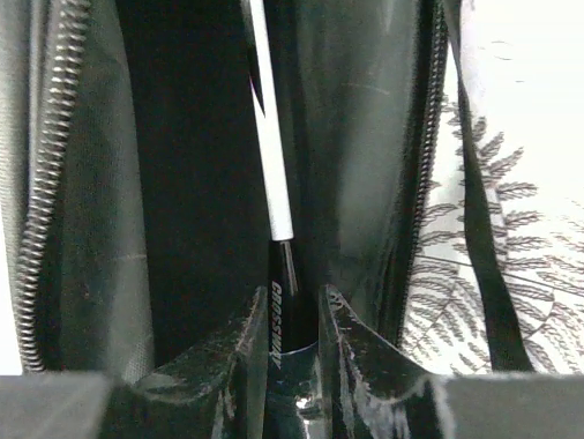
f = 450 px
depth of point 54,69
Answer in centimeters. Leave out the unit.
11.5

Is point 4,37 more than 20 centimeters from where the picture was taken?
No.

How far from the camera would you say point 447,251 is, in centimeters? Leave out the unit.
12.5

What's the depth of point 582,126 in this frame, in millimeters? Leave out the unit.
95

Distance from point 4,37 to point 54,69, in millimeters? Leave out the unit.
18

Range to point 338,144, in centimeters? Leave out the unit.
14.9

